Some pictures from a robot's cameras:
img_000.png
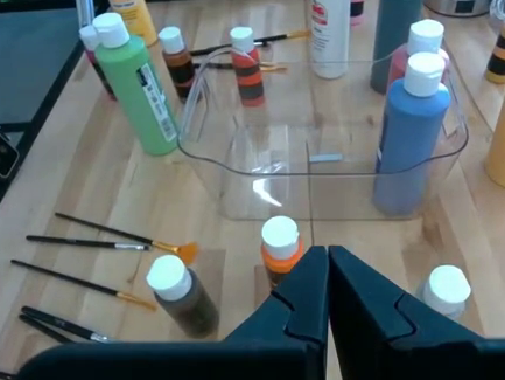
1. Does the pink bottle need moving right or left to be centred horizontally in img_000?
left
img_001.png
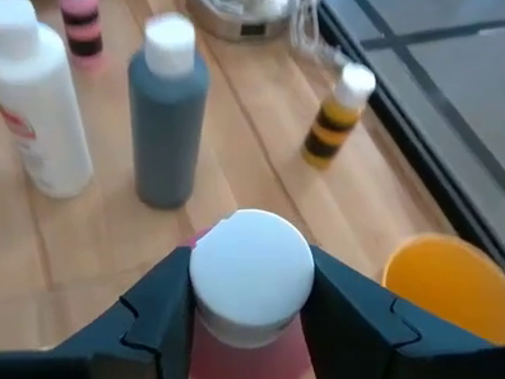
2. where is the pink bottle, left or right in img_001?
left
